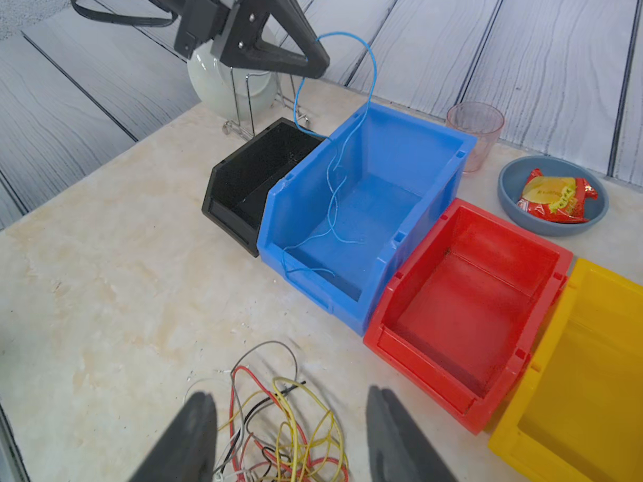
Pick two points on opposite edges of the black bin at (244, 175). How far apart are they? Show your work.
Actual size ~ 18.5 cm
Edges: (225, 230), (287, 119)
Size in the image = sqrt((287 - 225)**2 + (230 - 119)**2) = 127 px
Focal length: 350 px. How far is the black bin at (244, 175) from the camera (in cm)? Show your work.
Distance from the camera = focal length * actual size / size in the image = 350 * 18.5 / 127 = 51.0 cm
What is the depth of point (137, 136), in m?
0.751
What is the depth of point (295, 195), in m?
0.430
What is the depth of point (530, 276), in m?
0.377
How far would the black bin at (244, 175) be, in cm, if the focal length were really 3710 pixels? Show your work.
Distance from the camera = focal length * actual size / size in the image = 3710 * 18.5 / 127 = 540.4 cm
